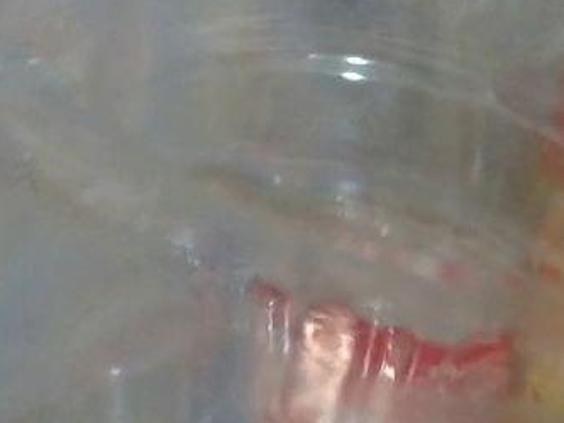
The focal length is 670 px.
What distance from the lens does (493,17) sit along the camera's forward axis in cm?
26.3

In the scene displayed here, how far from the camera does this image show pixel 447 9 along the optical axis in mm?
263

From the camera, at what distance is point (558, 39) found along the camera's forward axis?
0.262 m

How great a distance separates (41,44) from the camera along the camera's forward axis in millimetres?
249

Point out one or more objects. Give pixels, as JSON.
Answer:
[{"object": "clear bottle", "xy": [309, 154]}]
